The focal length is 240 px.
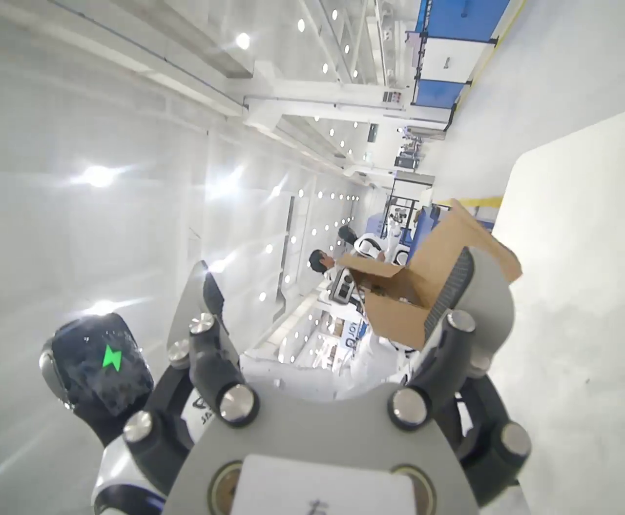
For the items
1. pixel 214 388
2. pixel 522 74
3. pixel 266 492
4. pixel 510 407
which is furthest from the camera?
pixel 522 74

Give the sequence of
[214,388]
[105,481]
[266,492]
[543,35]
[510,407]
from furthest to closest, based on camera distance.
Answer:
[543,35]
[510,407]
[105,481]
[214,388]
[266,492]

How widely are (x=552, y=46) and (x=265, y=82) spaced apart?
14.303 ft

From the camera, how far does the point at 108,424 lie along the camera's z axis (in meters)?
0.403

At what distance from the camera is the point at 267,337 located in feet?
19.518

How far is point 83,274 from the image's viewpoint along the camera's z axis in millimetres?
2794

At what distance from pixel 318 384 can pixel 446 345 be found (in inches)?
25.82

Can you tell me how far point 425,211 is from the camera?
4.340 feet

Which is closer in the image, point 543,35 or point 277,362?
point 277,362

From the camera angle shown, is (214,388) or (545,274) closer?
(214,388)

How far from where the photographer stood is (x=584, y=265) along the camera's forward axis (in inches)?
13.84

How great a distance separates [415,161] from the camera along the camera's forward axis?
627.5 cm

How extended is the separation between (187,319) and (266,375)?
61.3 centimetres

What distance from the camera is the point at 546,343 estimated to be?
389 mm

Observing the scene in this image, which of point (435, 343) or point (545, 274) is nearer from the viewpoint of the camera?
point (435, 343)

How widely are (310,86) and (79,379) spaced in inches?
215.49

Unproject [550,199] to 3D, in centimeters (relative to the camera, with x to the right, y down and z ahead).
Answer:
(48.0, -10.1, 47.5)

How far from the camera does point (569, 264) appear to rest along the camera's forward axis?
38.2cm

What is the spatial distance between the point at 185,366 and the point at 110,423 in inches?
22.46

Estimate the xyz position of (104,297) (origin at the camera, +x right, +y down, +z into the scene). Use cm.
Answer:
(-299.1, 69.8, 302.2)

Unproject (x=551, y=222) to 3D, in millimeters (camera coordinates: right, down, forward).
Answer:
(462, -49, 455)

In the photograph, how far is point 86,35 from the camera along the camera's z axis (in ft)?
7.012

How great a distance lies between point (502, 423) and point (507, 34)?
5232 millimetres
